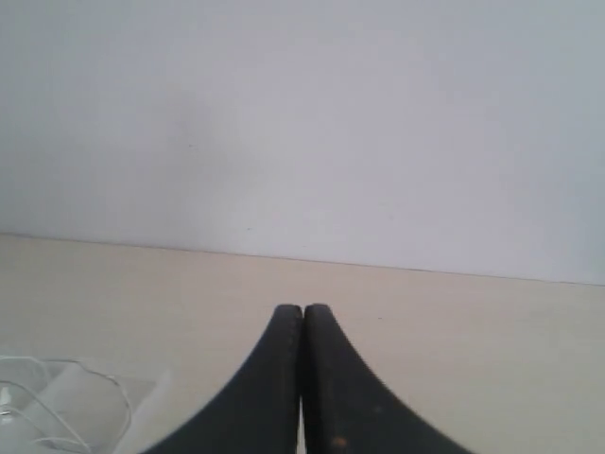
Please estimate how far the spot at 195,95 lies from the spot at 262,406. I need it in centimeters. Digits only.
58.8

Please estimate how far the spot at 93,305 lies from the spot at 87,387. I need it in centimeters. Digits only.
14.6

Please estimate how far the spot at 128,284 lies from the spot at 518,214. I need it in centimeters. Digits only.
52.4

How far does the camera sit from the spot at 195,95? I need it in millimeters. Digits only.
617

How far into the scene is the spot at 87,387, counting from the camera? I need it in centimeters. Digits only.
42.5

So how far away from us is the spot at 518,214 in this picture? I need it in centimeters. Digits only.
63.0

